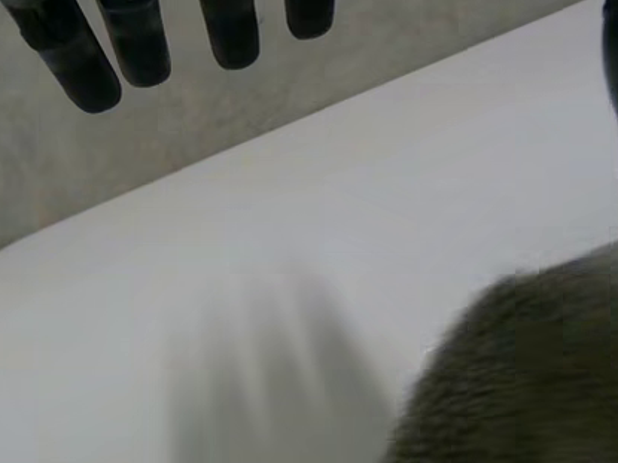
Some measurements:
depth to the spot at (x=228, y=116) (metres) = 0.61
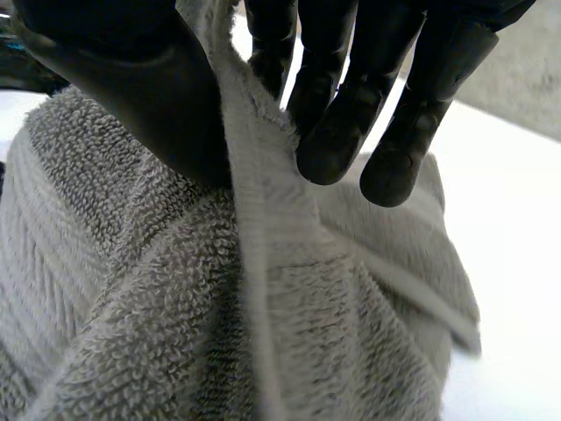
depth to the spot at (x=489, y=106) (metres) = 0.59
